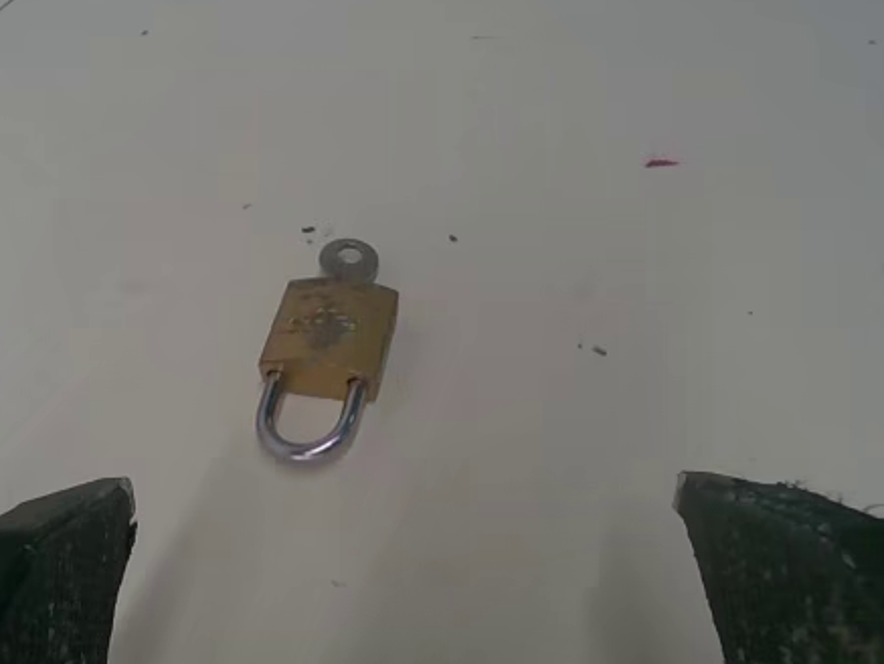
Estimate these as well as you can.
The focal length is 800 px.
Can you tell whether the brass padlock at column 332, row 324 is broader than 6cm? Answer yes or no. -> no
